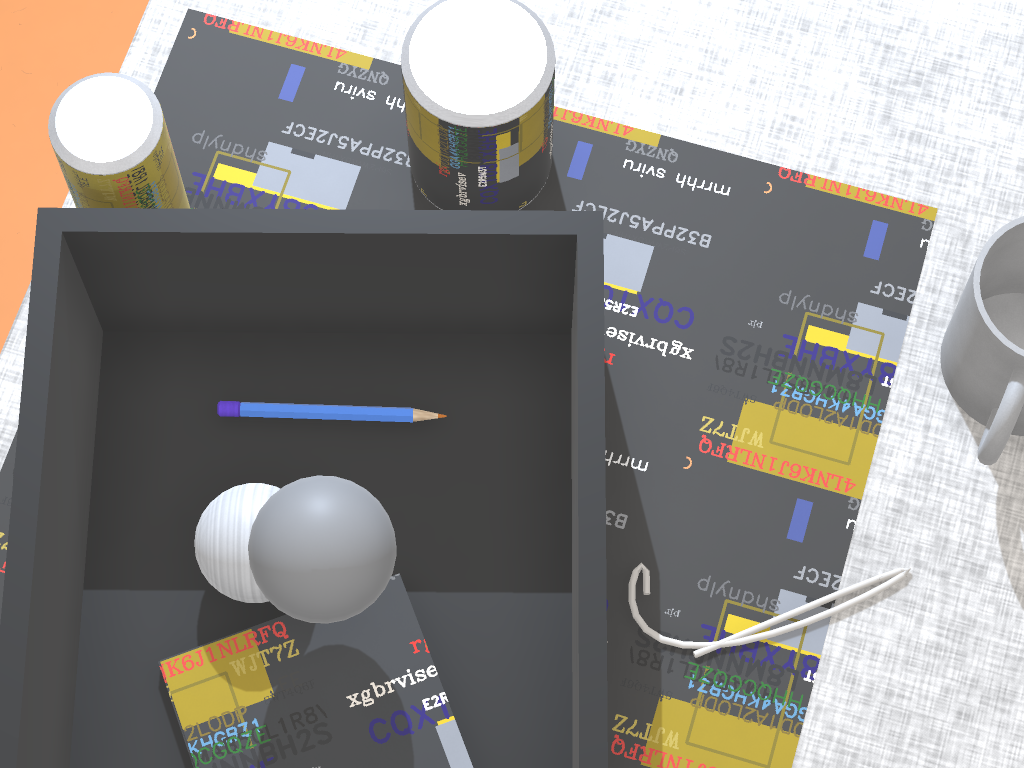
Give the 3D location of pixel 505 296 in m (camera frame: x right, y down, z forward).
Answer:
(-0.003, -0.042, 1.148)

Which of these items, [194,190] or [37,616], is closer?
[37,616]

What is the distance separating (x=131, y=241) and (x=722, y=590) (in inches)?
12.89

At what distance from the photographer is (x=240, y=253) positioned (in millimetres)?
1104

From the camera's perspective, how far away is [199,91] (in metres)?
1.246

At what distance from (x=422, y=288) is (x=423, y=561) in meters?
0.132

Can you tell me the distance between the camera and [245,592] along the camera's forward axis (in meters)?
1.103

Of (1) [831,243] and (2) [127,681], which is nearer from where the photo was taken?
(2) [127,681]

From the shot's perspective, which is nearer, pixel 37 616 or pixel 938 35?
pixel 37 616

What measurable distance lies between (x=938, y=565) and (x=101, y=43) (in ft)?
3.597

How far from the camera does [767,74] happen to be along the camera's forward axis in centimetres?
125.0

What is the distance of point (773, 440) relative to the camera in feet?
3.849

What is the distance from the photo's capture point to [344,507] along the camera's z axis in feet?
3.435

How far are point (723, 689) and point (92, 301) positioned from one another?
1.178 ft

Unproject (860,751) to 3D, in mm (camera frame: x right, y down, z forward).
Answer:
(164, 173, 1116)

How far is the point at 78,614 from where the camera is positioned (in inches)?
44.48

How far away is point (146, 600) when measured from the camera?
114.0cm

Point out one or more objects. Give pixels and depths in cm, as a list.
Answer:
- mug (982, 350): 111.7 cm
